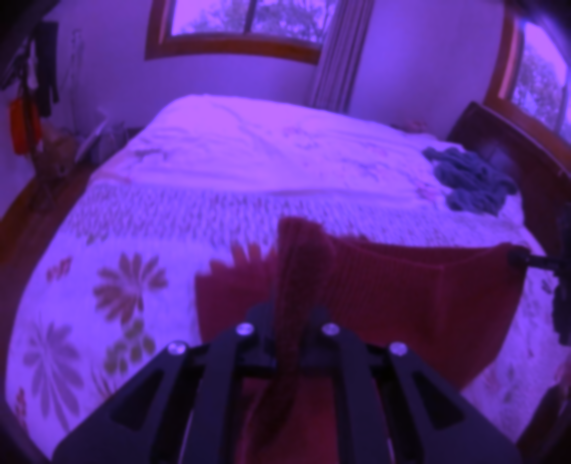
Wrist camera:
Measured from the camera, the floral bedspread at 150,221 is 37.3cm away.
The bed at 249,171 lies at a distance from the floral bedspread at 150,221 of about 31.3cm.
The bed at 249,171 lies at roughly 59.3cm from the camera.
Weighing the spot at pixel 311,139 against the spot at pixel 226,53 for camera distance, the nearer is the spot at pixel 311,139.
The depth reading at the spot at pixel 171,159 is 56.3cm.
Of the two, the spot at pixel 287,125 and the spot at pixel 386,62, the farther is the spot at pixel 386,62.
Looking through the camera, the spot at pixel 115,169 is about 48.2cm away.
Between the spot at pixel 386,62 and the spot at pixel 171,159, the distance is 180.5cm.
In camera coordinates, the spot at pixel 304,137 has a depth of 85.4cm.
